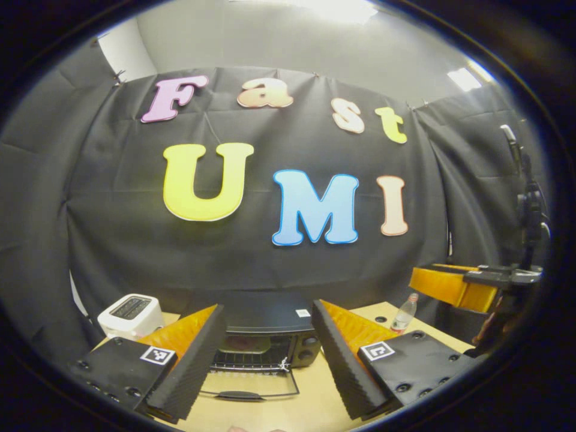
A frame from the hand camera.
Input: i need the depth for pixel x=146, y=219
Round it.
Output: 0.58 m
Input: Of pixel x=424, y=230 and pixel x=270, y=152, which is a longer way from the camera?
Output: pixel x=424, y=230
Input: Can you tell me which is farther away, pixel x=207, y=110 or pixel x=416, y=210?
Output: pixel x=416, y=210
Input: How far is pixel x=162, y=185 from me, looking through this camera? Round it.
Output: 0.59 m
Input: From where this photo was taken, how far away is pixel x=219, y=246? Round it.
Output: 0.65 m
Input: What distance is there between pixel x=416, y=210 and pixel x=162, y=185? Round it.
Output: 1.20 m
